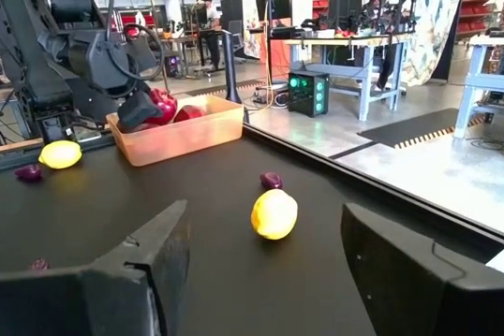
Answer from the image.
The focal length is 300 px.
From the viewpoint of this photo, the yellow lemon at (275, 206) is 34.3 centimeters away.
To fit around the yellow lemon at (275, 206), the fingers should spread 5.0 centimeters.
